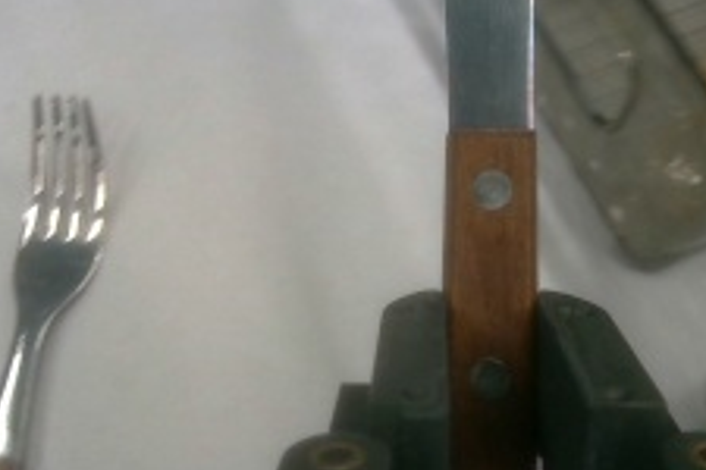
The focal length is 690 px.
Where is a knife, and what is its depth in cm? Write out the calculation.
Position in the image: (487, 239)
Edge pixels: (447, 300), (534, 300)
Size in the image = 534 - 447 = 87 px
Actual size ≈ 1.1 cm
Depth = focal length * actual size / size in the image = 690 * 1.1 / 87 = 8.7 cm
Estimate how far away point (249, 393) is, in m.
0.195
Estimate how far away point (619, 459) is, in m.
0.069
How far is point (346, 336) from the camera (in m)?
0.201
